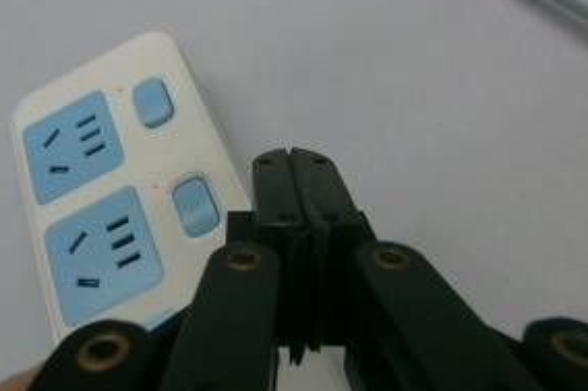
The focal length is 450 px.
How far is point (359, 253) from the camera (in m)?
0.07
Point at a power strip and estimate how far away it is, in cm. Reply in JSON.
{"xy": [131, 185], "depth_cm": 14.6}
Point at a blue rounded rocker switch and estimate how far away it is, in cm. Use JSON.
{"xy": [193, 199], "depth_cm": 13.9}
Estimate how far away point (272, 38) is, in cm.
19.9
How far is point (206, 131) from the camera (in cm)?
14.8
